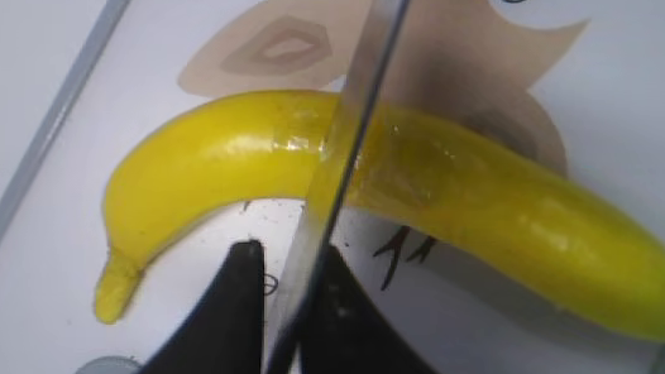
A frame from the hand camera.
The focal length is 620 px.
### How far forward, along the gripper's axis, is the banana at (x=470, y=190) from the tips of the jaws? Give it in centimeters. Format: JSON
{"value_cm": 5.1}

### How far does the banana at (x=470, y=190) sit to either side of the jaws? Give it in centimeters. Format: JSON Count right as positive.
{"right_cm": 5.1}

